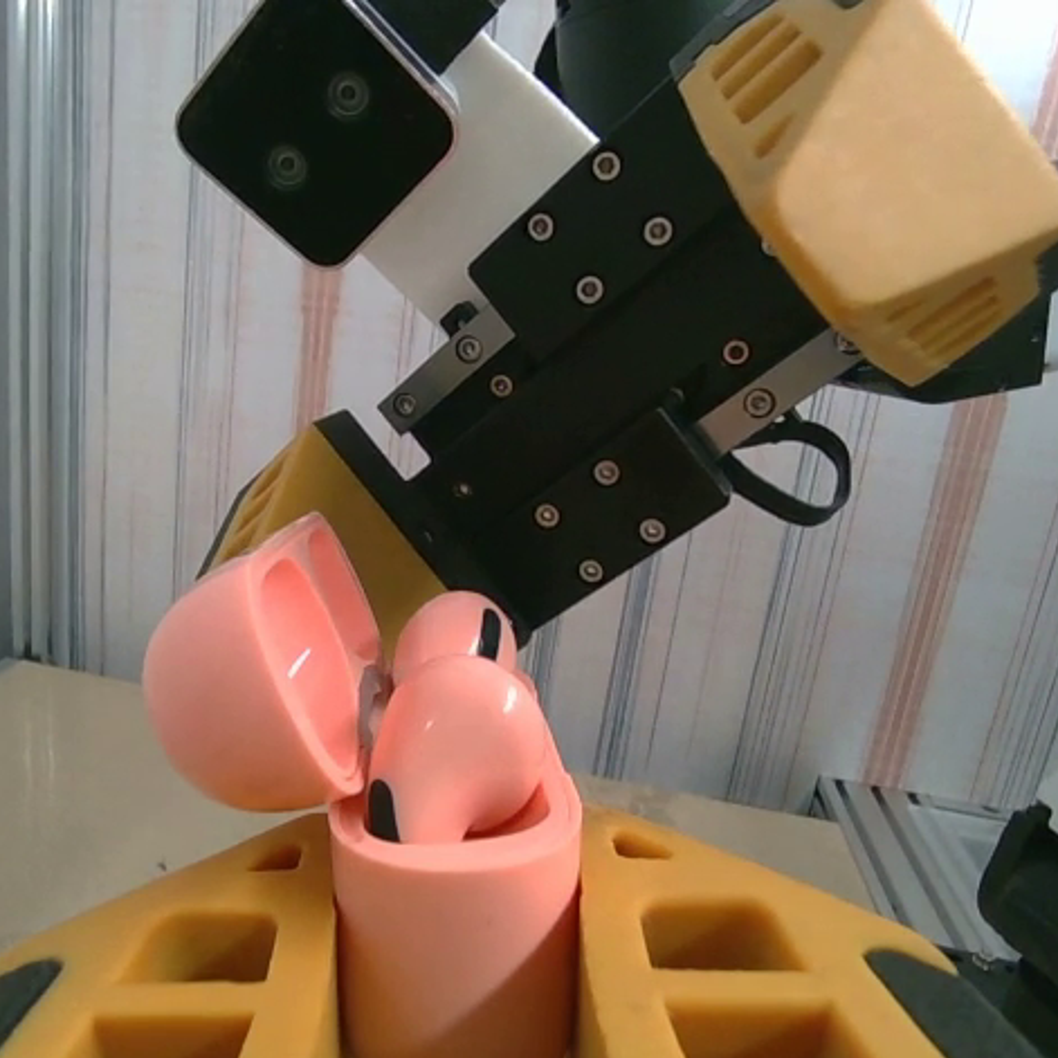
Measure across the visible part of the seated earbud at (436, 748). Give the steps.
True span ≈ 1.5 cm
Edges: (374, 748), (546, 748)
Span in pixels = 546 - 374 = 172 px
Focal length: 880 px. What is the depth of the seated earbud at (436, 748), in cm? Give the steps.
Distance = focal length * true span / span in pixels = 880 * 1.5 / 172 = 7.7 cm
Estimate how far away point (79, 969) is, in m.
0.06
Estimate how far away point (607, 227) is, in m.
0.16
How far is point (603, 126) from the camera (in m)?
0.22
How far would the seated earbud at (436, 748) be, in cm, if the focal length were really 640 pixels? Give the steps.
Distance = focal length * true span / span in pixels = 640 * 1.5 / 172 = 5.6 cm
